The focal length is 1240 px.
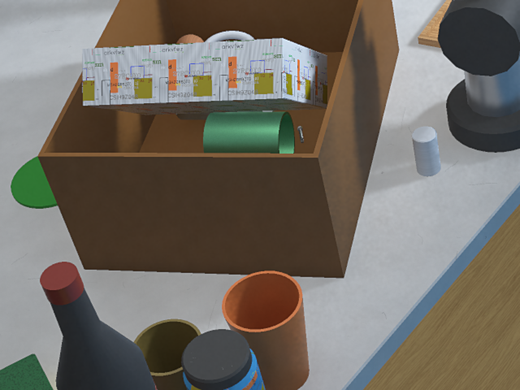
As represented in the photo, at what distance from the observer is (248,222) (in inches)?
50.56

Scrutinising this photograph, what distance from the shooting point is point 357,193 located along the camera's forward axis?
1.369 meters

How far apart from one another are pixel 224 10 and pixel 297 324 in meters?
0.579

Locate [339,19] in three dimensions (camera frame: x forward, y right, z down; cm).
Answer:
(156.9, 10.0, -22.2)

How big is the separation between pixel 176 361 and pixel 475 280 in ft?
3.304

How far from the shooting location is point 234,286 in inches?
46.52

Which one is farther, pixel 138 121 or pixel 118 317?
pixel 138 121

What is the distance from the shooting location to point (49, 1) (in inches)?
72.70

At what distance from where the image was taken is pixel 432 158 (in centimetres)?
138.5

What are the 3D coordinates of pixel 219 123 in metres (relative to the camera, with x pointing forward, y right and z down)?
(1.402, -0.045, -0.081)

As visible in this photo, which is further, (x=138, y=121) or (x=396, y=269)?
(x=138, y=121)

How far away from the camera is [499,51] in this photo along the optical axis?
131.7 cm

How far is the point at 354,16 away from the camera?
1363mm

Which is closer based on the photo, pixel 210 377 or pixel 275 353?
pixel 210 377

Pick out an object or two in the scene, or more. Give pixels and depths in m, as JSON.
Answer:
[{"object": "cup", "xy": [266, 310], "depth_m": 1.214}, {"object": "box", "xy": [205, 77], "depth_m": 1.254}]

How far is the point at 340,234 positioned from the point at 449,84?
0.321m

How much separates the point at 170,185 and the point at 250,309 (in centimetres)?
16.1

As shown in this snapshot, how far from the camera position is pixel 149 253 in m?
1.354
